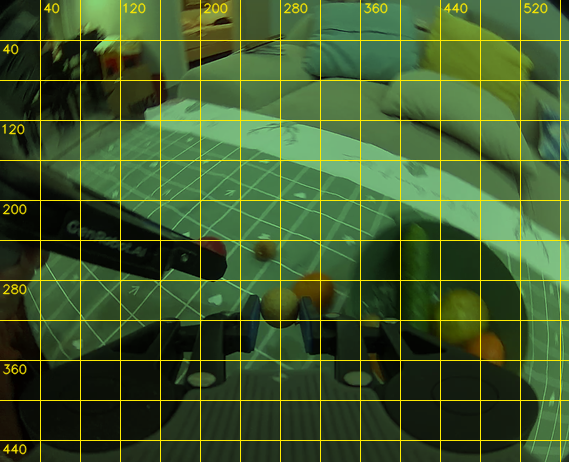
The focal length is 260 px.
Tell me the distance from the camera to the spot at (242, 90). 26.0 in
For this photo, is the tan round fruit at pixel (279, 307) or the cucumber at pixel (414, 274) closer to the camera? the tan round fruit
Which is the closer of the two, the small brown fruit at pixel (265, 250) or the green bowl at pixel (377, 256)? the green bowl
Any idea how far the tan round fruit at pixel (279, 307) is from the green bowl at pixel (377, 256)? 6.0 in
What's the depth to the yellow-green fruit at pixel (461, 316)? 7.9 in
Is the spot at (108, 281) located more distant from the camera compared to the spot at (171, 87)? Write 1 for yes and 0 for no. 0
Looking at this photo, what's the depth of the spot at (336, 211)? 14.6 in
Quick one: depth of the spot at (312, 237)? 13.3 in
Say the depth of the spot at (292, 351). 9.6 in
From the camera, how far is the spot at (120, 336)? 9.6 in
